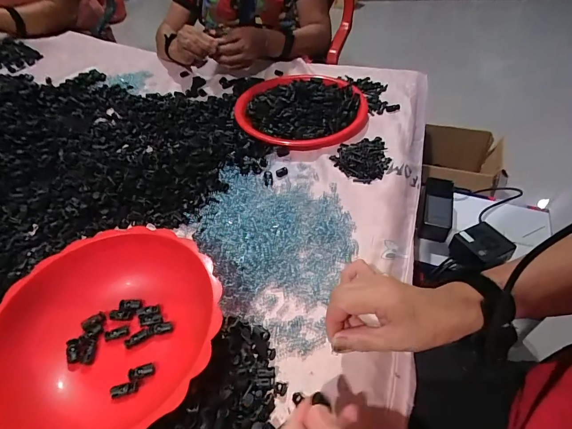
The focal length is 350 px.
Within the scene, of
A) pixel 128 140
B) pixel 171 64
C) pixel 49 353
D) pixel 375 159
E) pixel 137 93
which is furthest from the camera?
pixel 171 64

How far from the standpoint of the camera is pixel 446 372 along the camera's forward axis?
407 mm

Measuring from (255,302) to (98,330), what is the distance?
19.2cm

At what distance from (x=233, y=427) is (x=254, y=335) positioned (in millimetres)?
99

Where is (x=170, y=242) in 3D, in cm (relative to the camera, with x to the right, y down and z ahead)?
(-14.3, 3.4, 43.8)

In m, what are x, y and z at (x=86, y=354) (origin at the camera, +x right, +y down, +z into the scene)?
(-0.231, 0.162, 0.408)

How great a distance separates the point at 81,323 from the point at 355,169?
449 mm

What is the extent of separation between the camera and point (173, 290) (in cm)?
44.0

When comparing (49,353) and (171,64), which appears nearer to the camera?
(49,353)

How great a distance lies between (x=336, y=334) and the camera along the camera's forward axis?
33.8 cm

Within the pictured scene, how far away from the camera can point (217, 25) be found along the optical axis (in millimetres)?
1009

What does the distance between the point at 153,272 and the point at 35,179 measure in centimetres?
35.5

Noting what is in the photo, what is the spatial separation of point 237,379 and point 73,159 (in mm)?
517

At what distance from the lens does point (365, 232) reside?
51.2cm

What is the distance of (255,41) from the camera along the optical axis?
82.9 cm

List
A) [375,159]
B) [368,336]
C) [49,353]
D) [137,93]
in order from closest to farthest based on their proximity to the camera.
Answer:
[368,336], [49,353], [375,159], [137,93]

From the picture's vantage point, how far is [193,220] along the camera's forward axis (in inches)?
21.35

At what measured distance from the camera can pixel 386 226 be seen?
518mm

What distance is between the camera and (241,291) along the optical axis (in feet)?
1.482

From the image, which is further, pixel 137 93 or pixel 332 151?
pixel 137 93

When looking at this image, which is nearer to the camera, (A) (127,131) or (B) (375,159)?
(B) (375,159)

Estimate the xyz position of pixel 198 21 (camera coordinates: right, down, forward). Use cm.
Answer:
(-26.8, -58.9, 107.9)

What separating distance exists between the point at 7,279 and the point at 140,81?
58.9cm
